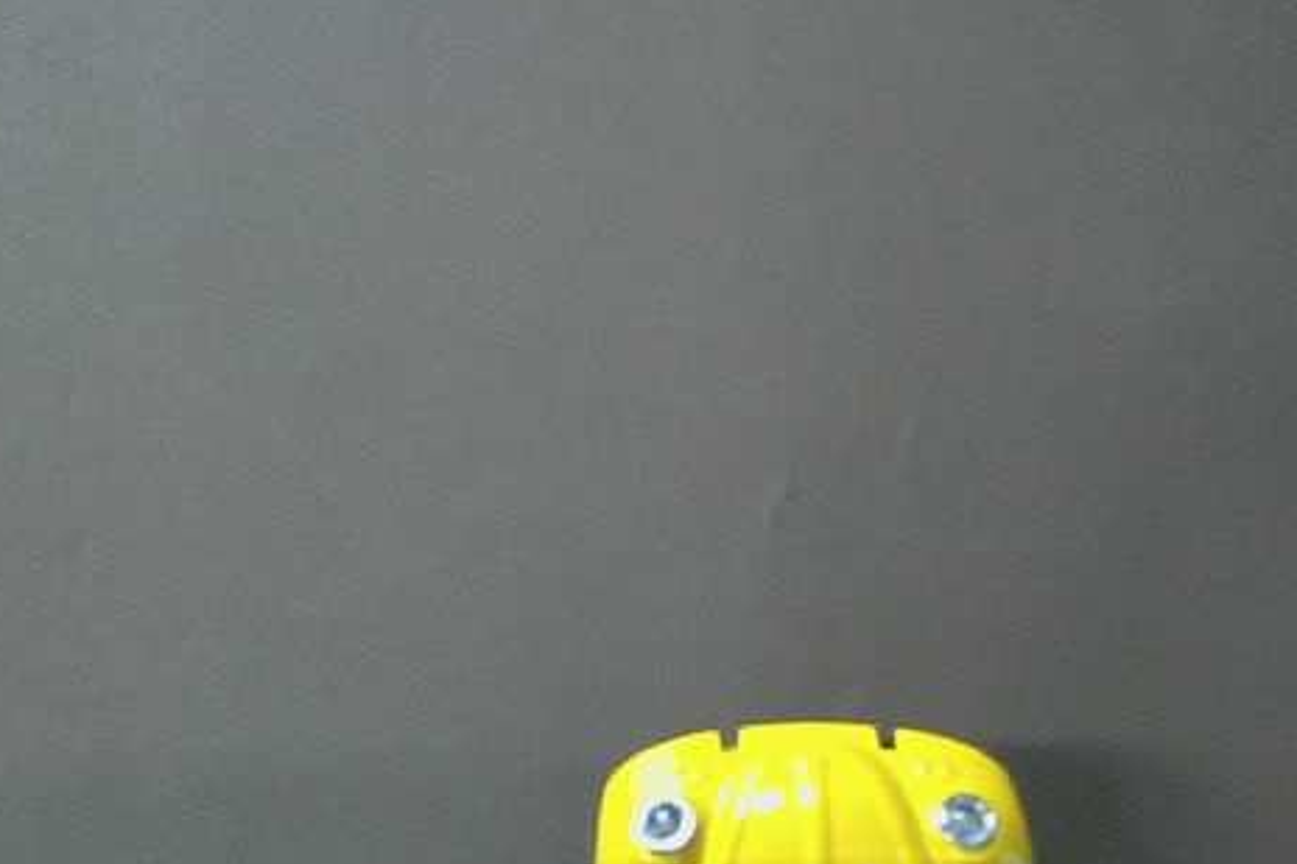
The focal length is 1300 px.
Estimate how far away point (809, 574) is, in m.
0.19
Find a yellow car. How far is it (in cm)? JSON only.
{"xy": [778, 812], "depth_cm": 13.3}
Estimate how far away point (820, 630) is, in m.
0.19
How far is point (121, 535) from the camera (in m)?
0.19
